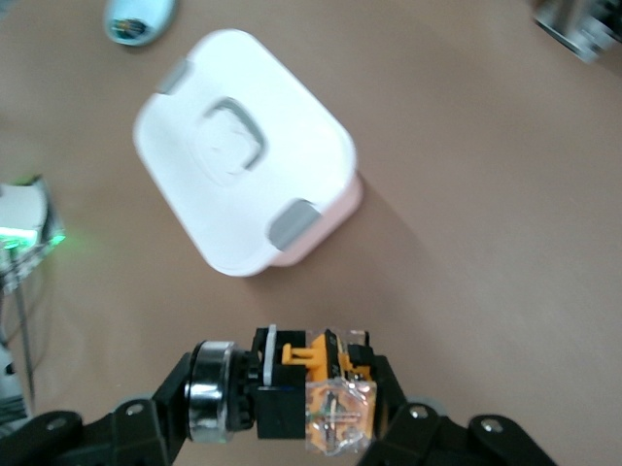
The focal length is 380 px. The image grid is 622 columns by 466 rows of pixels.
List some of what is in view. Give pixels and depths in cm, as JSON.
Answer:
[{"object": "switch", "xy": [313, 392], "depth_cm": 12.2}]

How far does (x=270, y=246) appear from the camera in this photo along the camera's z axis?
433 mm

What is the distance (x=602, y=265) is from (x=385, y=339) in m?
0.283

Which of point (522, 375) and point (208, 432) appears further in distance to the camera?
point (522, 375)

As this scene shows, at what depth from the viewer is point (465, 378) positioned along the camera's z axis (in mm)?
484

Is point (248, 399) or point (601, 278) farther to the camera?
point (601, 278)

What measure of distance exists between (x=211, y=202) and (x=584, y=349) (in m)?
0.485

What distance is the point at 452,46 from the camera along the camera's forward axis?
0.569 meters

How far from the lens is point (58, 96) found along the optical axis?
0.930 m

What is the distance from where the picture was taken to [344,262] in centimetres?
57.3

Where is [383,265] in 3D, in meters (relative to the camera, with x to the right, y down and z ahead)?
(0.102, 0.045, 0.550)

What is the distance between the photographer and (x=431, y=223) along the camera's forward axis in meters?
0.534

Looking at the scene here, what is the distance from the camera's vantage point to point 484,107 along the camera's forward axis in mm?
536

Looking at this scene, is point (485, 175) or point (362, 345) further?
point (485, 175)

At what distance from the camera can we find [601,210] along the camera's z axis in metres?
0.460

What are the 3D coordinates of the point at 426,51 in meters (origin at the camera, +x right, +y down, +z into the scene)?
(0.176, -0.286, 0.584)

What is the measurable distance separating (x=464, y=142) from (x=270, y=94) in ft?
0.924

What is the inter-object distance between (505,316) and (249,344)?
380 millimetres
